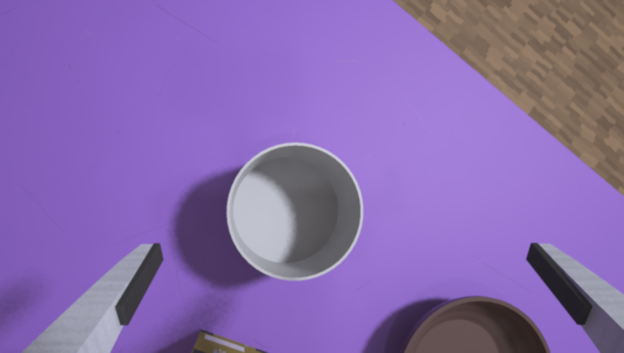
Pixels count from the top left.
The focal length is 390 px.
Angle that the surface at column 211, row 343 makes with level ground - 90°
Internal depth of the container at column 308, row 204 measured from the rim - 1.9 in
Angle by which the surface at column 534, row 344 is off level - 69°
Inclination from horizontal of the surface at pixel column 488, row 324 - 35°
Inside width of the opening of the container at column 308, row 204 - 2.7 in
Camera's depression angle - 79°
